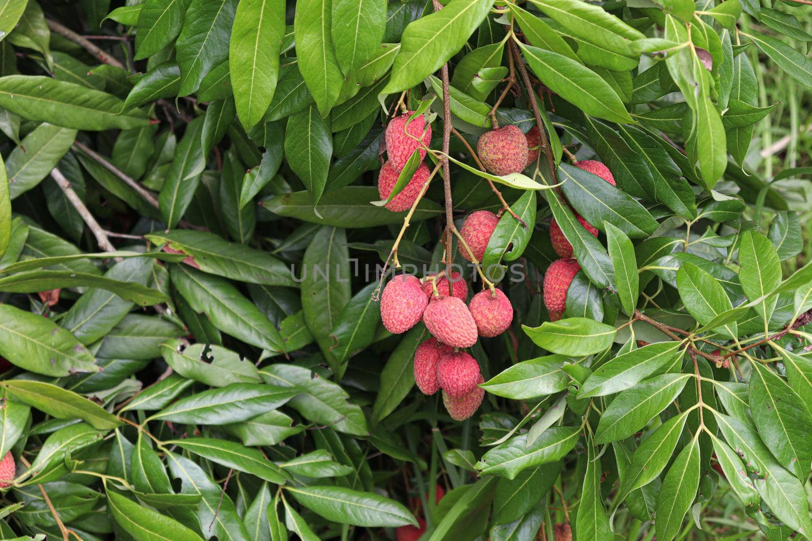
Q: How do the dried brown stem at [83, 44] and the lychee fruit at [559, 285] compare, which is closer to the camera?
A: The lychee fruit
Q: If you measured straight from the lychee fruit at [559, 285] to the dried brown stem at [83, 44] with a ruler, what would you get? No need to be exact.
A: 0.41 m
Q: Measure the straight-line distance from the bunch of lychee fruit at [449, 323] to the green leaf at [226, 257]. No need to be exact.
A: 0.21 m
